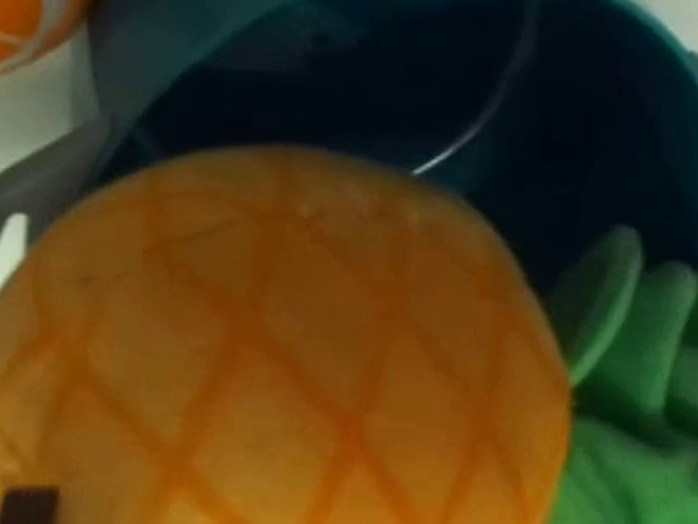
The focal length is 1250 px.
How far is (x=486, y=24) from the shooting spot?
0.279 m

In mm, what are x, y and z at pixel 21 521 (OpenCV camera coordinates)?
(-37, 30, 138)

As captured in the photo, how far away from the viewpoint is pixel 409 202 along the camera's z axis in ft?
0.604

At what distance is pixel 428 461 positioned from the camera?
16.5 cm

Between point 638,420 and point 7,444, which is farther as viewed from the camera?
point 638,420

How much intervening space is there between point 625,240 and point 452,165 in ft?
0.245

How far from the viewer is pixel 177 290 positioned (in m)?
0.160

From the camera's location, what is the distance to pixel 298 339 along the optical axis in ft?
0.526

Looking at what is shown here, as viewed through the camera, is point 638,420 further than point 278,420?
Yes

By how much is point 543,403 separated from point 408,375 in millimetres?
26

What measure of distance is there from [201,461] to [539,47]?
151 millimetres

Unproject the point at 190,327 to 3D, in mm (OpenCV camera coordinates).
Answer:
(-20, 8, 157)

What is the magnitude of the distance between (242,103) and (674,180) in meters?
0.093

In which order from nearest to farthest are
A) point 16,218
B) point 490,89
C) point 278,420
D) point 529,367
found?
point 278,420 < point 529,367 < point 16,218 < point 490,89

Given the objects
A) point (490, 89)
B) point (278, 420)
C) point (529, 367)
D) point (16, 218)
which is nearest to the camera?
point (278, 420)

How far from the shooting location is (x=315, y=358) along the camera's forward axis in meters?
0.160

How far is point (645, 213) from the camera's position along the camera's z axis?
239 mm

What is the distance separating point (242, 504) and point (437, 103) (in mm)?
151

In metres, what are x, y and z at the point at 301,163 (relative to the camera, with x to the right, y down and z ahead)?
(-0.007, -0.014, 0.182)

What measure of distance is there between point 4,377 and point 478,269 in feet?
0.223

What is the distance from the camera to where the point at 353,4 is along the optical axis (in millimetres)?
271

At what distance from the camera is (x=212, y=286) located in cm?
16.1

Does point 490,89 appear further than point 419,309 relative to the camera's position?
Yes
